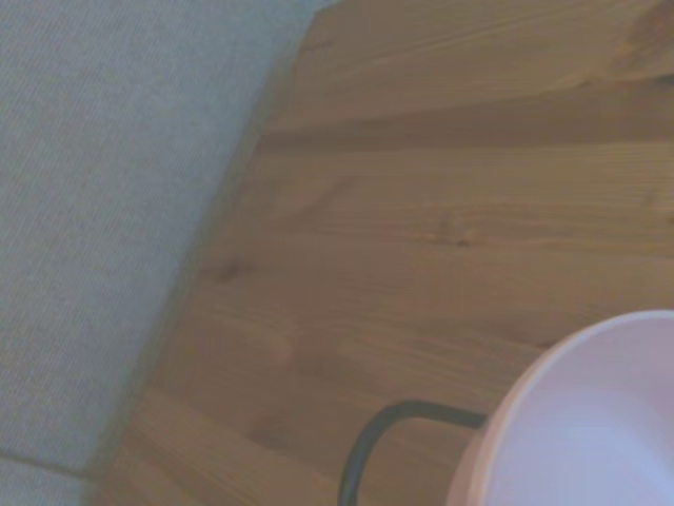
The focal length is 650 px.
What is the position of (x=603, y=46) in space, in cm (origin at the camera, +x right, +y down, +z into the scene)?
(14.0, -11.0, 34.1)

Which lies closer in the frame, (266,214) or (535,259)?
(535,259)

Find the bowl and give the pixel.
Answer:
(589,421)

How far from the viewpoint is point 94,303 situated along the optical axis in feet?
1.891

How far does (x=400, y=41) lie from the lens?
1.584 feet

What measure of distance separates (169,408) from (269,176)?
19.9cm

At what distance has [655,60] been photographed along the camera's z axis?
314mm

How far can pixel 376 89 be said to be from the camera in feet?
1.569

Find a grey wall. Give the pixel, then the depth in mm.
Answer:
(95, 211), 575 mm

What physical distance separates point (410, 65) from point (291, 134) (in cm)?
12.5

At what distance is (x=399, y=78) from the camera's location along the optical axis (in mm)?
463

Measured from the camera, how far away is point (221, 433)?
0.425 meters

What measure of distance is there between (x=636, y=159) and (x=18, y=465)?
0.502 m

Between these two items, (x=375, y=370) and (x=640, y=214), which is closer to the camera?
(x=640, y=214)

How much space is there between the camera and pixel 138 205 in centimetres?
60.1

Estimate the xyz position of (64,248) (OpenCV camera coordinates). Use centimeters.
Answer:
(-23.1, -0.7, 55.9)

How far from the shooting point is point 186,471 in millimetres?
433

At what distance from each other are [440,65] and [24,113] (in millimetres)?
342

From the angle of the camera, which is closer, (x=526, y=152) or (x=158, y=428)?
(x=526, y=152)
